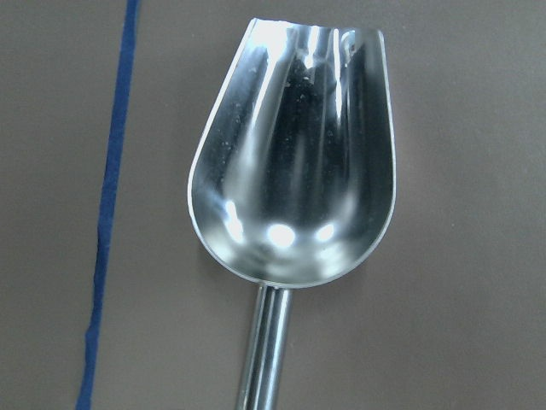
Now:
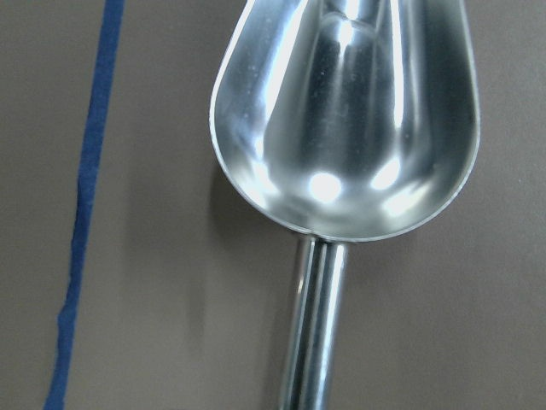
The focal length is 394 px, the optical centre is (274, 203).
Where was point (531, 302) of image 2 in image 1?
[463, 326]
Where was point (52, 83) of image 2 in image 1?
[76, 151]
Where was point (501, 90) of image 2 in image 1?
[436, 148]
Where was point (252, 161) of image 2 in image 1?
[225, 218]
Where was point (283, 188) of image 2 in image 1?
[250, 237]
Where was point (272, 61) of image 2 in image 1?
[241, 137]
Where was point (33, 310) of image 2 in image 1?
[67, 330]
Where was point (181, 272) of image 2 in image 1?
[178, 301]
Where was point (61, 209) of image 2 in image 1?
[86, 251]
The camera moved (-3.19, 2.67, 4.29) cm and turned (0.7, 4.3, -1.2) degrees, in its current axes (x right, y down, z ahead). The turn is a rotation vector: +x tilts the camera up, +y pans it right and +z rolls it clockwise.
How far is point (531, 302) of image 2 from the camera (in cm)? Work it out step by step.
Same point in image 1: (463, 326)
Lens distortion: small
With the camera's turn undone = (463, 326) rotated by (-0.7, -4.3, 1.2) degrees = (426, 331)
Shift in x = 426 − 531 = -105 px
Pixels from centre = 426 − 274 = 152 px
Depth = (focal length × move right − pixels from centre × move ahead) ÷ shift = (394 × (-3.19) − 152 × 4.29) ÷ (-105) = (-1256.86 − 652.08) ÷ (-105) = -1908.94 ÷ (-105) = 18.2 cm
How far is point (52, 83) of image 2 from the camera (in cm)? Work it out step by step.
Same point in image 1: (76, 151)
Lens distortion: small
With the camera's turn undone = (76, 151) rotated by (-0.7, -4.3, 1.2) degrees = (39, 149)
Shift in y = 149 − 83 = 66 px
Pixels from centre = 149 − 203 = -54 px
Depth = (focal length × move down − pixels from centre × move ahead) ÷ shift = (394 × 2.67 − (-54) × 4.29) ÷ 66 = (1051.98 − (-231.66)) ÷ 66 = 1283.64 ÷ 66 = 19.4 cm
